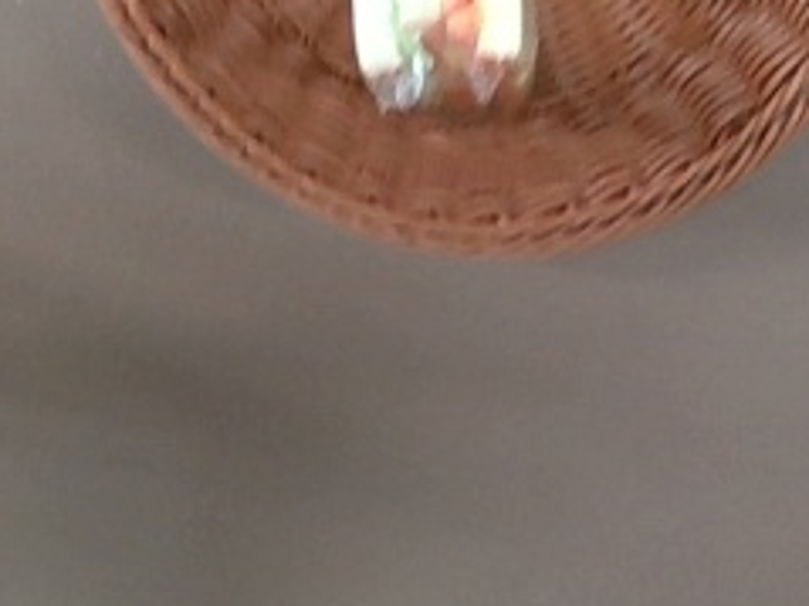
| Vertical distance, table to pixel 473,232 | 2.2 inches |
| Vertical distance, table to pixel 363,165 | 1.5 inches |
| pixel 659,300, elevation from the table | 0.0 inches |
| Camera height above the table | 20.4 inches |
